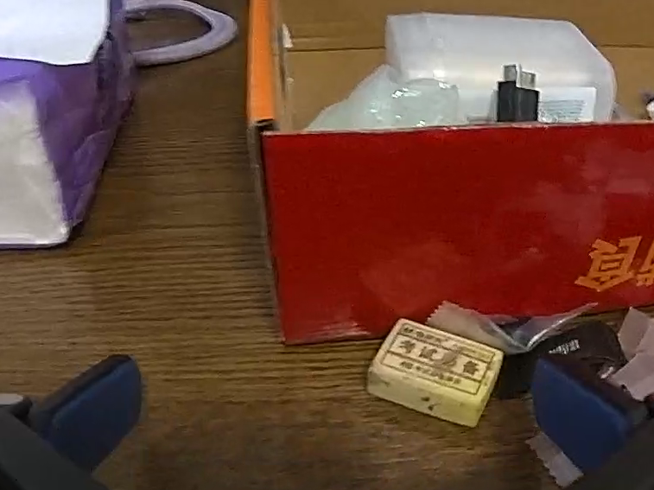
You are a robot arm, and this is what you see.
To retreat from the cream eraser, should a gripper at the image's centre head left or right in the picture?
left
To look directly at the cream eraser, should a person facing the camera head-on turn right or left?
left
